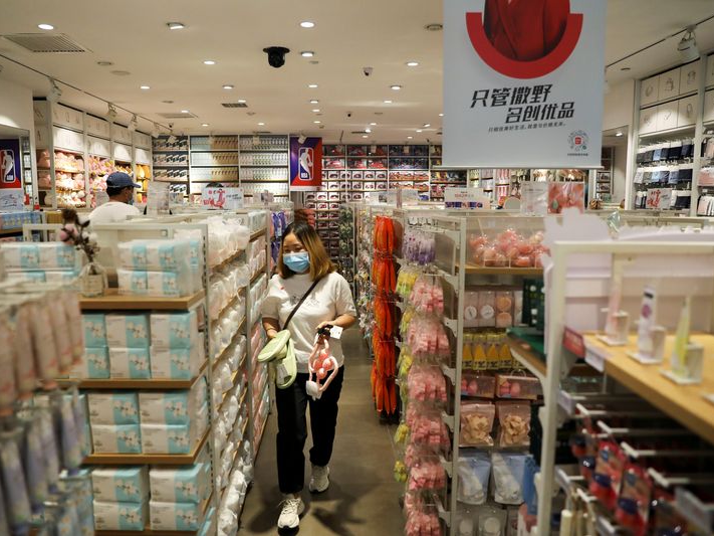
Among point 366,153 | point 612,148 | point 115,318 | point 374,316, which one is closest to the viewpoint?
point 115,318

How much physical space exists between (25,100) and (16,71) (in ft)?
3.63

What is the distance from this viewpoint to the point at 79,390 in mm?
2246

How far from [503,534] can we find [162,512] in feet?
6.19

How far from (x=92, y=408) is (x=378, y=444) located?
277cm

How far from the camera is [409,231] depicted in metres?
3.76

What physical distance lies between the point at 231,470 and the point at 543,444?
2326mm

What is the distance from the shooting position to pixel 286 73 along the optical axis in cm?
795

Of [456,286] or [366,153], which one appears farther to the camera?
[366,153]

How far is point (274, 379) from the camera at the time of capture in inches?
131

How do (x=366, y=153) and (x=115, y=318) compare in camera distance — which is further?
(x=366, y=153)

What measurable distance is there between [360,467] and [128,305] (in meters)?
2.58

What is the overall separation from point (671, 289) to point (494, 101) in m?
1.36

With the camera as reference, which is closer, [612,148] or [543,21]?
[543,21]

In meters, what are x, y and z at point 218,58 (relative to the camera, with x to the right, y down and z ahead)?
(-1.81, -2.73, 7.10)

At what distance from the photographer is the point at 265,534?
10.8 feet

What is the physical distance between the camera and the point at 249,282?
13.2 ft

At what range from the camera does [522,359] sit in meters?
1.72

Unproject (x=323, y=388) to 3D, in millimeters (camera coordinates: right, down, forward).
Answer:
(-199, 721, 3260)

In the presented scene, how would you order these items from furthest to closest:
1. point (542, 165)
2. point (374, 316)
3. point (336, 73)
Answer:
point (336, 73) → point (374, 316) → point (542, 165)

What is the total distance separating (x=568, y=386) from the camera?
1588 mm

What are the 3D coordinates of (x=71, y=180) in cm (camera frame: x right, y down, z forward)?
(-546, -167, 1037)

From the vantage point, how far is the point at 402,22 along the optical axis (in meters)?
5.70
